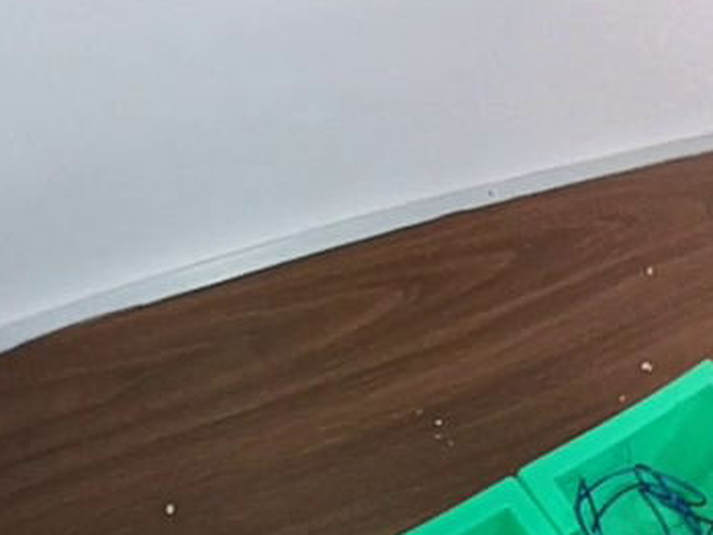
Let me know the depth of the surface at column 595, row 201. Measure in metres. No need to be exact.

Maybe 0.49 metres.

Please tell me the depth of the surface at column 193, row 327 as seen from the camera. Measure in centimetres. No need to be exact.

It's about 39 centimetres away.

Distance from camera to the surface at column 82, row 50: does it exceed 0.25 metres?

Yes

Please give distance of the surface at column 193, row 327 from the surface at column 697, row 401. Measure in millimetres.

About 273 millimetres apart.

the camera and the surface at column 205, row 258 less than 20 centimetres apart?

No

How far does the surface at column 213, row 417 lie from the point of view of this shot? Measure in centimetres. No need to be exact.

Maybe 35 centimetres.

